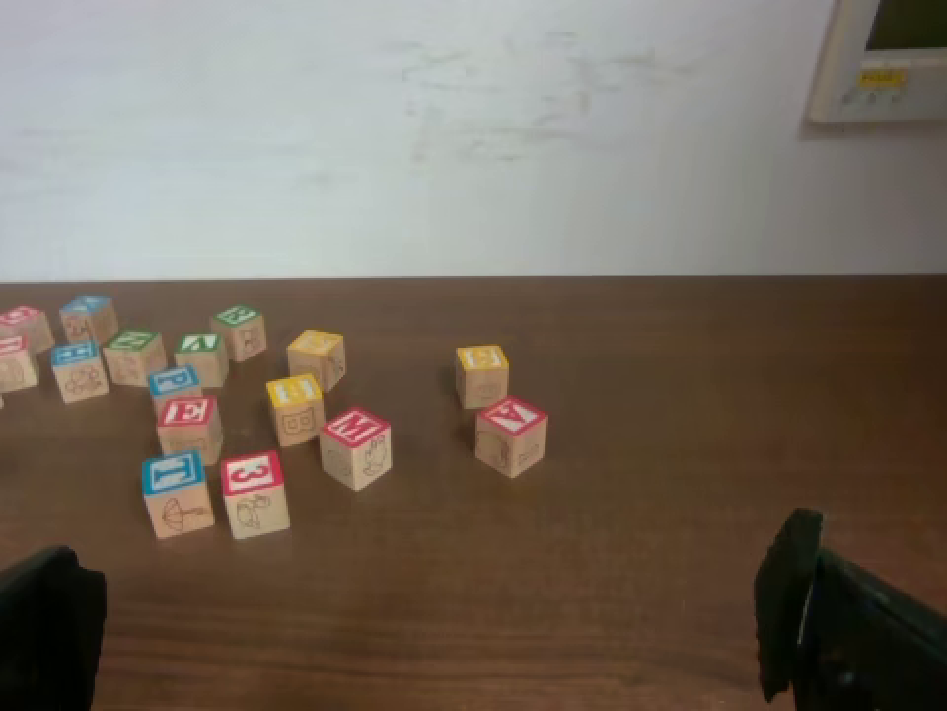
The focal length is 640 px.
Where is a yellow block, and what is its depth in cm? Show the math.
Pixel: (294, 392)
Edge pixels: (271, 395), (319, 385)
Size in the image = sqrt((319 - 271)**2 + (395 - 385)**2) = 49 px
Physical size ~ 3.0 cm
Distance = focal length * physical size / size in the image = 640 * 3.0 / 49 = 39.2 cm
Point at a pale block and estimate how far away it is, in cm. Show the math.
Pixel: (509, 421)
Edge pixels: (505, 474), (515, 399)
Size in the image = sqrt((515 - 505)**2 + (474 - 399)**2) = 76 px
Physical size ~ 4.4 cm
Distance = focal length * physical size / size in the image = 640 * 4.4 / 76 = 37.1 cm
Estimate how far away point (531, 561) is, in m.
0.315
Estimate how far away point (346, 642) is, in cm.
27.9
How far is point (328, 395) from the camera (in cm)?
45.0
